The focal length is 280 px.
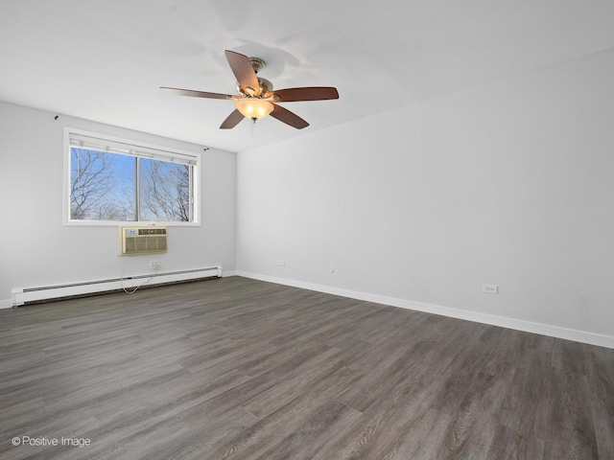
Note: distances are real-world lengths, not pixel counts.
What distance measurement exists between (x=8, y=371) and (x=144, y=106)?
3.14m

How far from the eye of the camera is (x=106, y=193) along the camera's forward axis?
4.68 meters

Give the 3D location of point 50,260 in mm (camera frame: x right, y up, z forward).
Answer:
(-3596, -423, 3986)

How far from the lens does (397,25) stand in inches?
87.9

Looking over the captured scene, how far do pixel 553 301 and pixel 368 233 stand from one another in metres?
2.11

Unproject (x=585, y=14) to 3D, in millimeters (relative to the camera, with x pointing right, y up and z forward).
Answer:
(2070, 1600, 2113)

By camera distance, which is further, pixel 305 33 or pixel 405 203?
pixel 405 203

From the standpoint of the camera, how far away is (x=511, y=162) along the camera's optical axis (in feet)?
9.75

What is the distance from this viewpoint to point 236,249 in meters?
6.19

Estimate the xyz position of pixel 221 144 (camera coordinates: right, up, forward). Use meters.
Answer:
(-1.66, 1.66, 5.50)

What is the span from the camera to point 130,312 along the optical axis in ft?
11.4

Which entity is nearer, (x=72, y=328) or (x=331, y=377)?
(x=331, y=377)

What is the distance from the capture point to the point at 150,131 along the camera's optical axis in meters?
4.79

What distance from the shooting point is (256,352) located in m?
2.37

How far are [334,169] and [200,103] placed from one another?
2086 mm

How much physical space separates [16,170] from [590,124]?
21.3 ft

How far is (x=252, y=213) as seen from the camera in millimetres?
5848

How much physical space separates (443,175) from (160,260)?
472cm

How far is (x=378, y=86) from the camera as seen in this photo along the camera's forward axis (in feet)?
10.6

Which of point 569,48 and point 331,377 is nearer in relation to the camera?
point 331,377

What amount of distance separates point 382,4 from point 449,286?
2.89 meters

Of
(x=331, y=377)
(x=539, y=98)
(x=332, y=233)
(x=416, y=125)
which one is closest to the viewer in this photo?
(x=331, y=377)

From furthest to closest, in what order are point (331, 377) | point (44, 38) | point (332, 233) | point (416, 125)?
point (332, 233)
point (416, 125)
point (44, 38)
point (331, 377)
